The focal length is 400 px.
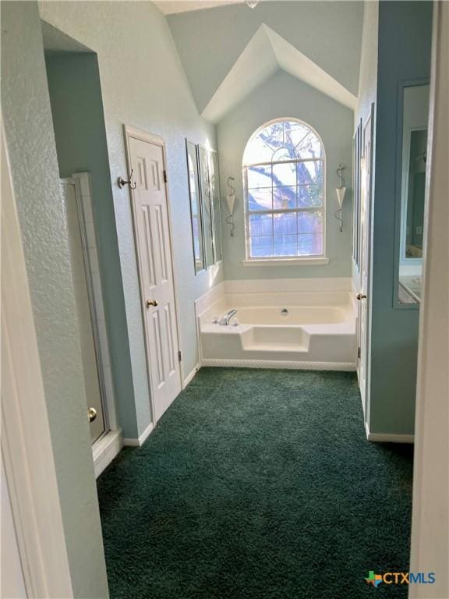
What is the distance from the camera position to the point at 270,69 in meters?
4.30

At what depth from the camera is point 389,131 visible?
7.39 ft

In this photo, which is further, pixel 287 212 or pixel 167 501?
pixel 287 212

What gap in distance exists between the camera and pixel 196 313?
12.7ft

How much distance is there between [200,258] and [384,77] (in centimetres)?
234

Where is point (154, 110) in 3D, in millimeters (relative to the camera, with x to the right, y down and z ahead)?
(-516, -1399, 2951)

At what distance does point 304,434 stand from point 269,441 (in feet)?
0.83

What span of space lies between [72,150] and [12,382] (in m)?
1.99

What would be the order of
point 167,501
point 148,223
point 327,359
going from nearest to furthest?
point 167,501 → point 148,223 → point 327,359

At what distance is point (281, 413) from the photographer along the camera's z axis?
2.99m

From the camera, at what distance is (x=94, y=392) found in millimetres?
2535

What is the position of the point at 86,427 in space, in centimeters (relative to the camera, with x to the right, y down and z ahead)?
(-38, 35, 108)

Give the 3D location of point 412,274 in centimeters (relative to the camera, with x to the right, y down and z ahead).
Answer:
(108, -14, 229)

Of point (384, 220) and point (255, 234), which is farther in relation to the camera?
point (255, 234)

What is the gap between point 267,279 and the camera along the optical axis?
199 inches

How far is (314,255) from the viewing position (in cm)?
492

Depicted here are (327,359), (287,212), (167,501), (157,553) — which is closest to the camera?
(157,553)

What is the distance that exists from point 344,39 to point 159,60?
59.3 inches

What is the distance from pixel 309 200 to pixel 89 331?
11.0 ft

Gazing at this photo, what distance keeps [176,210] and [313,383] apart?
1904mm

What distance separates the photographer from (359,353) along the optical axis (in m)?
3.51

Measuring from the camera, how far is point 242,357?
397 centimetres

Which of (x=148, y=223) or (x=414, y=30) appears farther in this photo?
(x=148, y=223)
